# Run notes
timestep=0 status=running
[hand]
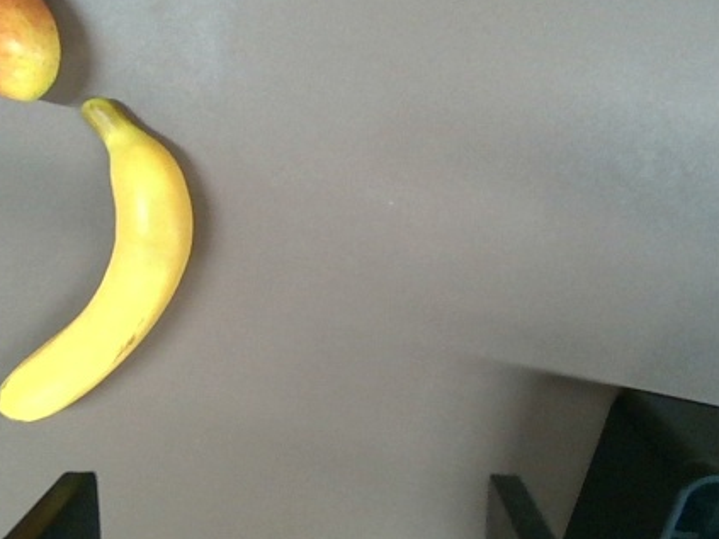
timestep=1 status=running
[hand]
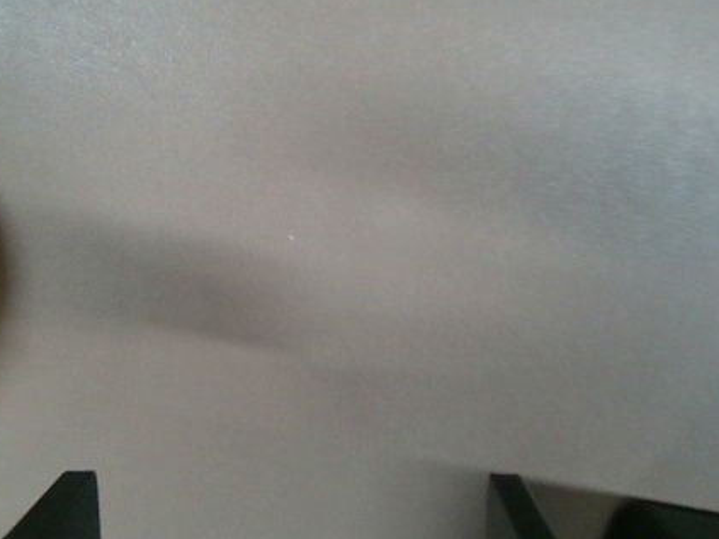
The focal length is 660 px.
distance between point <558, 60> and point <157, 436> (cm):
19.8
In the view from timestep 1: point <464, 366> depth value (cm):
25.0
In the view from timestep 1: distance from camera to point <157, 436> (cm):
25.0
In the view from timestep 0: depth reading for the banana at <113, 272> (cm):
33.6
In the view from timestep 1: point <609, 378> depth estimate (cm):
25.6
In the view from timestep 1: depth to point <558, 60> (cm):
21.8
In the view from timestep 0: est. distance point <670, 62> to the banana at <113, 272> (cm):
30.5
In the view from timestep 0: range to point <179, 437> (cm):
40.3
